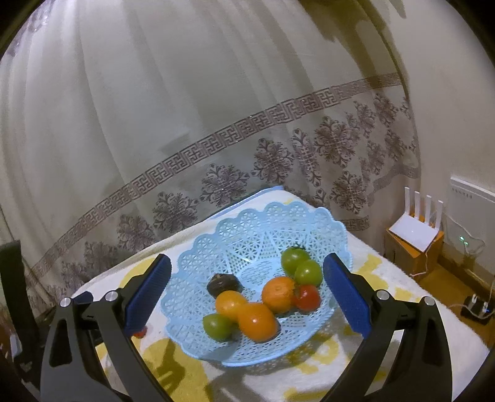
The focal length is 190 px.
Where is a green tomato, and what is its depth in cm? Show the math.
Pixel: (293, 256)
Edges: (283, 268), (302, 248)
Size in pixels = √((302 - 283)² + (268 - 248)²) = 28 px
Actual size ≈ 3.0 cm
Depth = focal length × actual size / size in pixels = 190 × 3.0 / 28 = 20.4 cm
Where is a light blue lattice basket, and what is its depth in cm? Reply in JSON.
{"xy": [246, 245], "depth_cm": 27.4}
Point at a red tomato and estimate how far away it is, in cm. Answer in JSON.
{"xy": [306, 299], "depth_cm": 14.1}
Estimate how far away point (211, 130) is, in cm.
45.1
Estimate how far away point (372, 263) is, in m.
0.166
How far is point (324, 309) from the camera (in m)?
0.129
